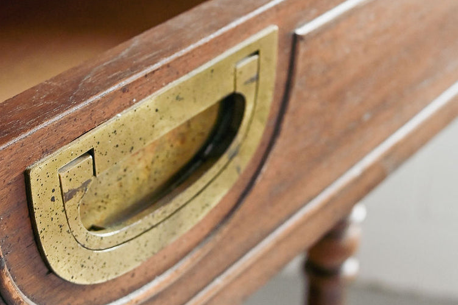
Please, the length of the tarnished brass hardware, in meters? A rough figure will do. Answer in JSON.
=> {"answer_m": 0.09}
